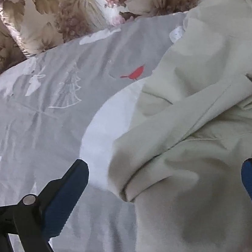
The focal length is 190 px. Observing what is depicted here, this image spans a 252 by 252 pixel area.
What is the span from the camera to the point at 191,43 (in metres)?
0.186

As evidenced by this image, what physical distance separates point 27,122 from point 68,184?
20.0 centimetres

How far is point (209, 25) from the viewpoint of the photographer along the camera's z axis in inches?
7.27

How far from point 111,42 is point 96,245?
0.903ft

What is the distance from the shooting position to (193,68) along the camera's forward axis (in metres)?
0.177

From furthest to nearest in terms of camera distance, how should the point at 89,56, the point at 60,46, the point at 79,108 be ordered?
the point at 60,46 > the point at 89,56 > the point at 79,108

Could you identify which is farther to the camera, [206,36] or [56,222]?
[206,36]

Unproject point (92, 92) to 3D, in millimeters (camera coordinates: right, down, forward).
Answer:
(-44, -41, 237)

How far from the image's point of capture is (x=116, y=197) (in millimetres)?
168

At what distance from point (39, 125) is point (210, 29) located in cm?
25.2

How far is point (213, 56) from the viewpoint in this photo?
0.173m

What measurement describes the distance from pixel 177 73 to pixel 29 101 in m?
0.231

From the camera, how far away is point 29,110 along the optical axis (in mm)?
265

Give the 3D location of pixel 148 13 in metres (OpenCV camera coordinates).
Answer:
(0.033, -0.204, 0.296)

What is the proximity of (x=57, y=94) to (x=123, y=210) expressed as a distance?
0.599ft

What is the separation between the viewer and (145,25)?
0.907ft

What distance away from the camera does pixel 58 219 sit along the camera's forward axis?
7.9 centimetres

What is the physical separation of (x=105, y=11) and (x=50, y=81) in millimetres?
160

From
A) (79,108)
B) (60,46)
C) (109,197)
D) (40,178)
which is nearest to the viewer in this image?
(109,197)

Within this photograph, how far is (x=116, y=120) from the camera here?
0.676 ft

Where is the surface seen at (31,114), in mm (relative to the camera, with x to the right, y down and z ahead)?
(-145, -13, 259)

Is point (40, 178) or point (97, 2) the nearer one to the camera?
point (40, 178)

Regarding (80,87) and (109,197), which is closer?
(109,197)
